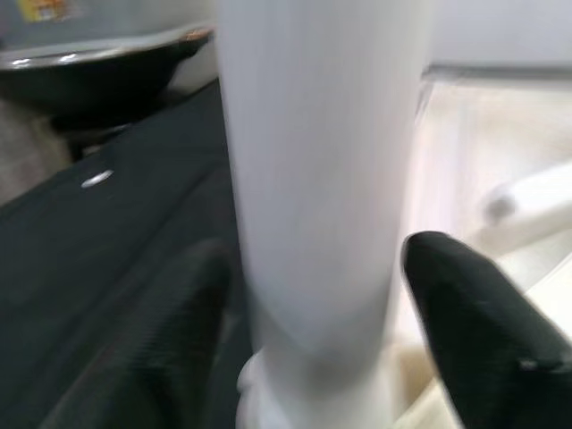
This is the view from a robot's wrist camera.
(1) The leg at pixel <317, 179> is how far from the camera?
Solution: 68 millimetres
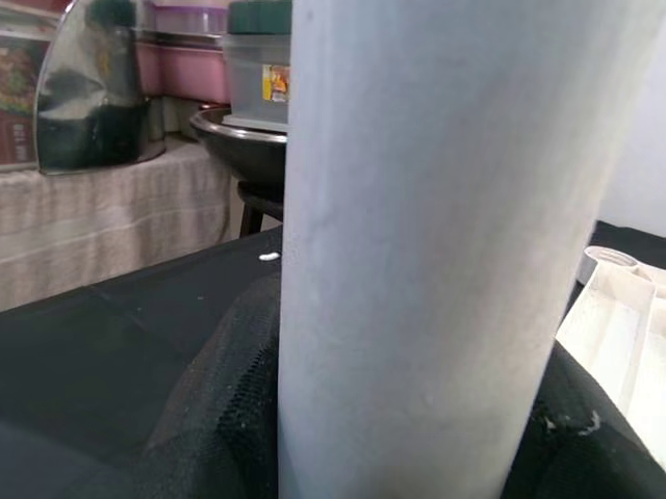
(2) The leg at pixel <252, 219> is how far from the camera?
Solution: 773 millimetres
